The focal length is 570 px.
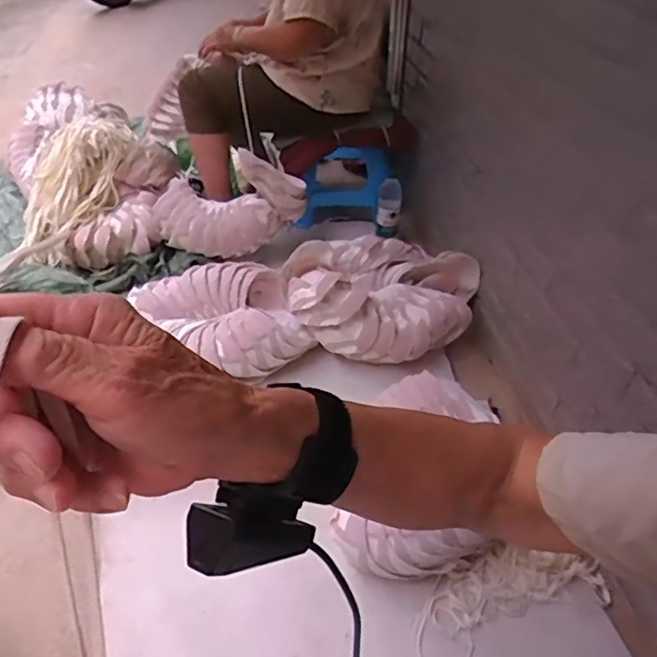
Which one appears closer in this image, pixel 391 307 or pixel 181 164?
pixel 391 307

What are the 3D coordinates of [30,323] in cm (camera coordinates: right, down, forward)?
(-10.9, -0.2, 21.1)

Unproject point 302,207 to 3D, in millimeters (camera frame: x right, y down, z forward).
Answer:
(-70, -328, 1556)

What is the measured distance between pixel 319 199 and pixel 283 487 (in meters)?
1.53

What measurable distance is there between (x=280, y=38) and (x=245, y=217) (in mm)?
458

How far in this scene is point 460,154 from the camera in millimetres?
1283

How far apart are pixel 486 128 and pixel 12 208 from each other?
1.59 meters

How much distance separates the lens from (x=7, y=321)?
20.3 cm

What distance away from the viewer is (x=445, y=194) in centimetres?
143.6

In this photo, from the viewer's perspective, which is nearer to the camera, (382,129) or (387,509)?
(387,509)

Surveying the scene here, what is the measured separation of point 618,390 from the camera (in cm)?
86.9

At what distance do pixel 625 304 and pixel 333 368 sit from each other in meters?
0.66

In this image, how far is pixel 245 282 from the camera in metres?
1.38

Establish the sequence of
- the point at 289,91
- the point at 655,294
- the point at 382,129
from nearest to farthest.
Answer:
the point at 655,294, the point at 289,91, the point at 382,129

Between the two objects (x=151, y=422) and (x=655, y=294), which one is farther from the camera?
(x=655, y=294)

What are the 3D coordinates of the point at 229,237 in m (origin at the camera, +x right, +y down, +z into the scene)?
(-0.266, -0.244, 1.536)

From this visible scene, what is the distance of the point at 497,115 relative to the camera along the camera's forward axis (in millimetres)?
1301

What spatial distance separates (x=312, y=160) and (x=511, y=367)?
0.95 meters

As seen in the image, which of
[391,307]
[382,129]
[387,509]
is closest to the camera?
[387,509]

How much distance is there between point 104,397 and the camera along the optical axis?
202 millimetres

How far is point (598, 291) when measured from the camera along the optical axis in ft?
3.04

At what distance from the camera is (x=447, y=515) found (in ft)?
1.14

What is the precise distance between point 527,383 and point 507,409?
0.11m
